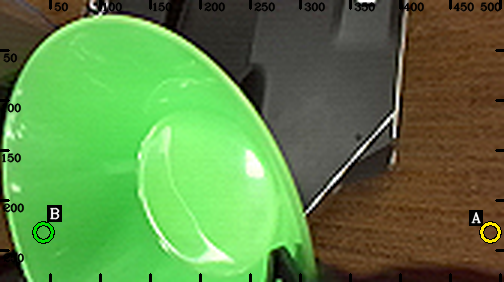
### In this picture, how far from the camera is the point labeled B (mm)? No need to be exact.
168

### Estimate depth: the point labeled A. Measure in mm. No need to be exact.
549

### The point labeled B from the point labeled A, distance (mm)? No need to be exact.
734

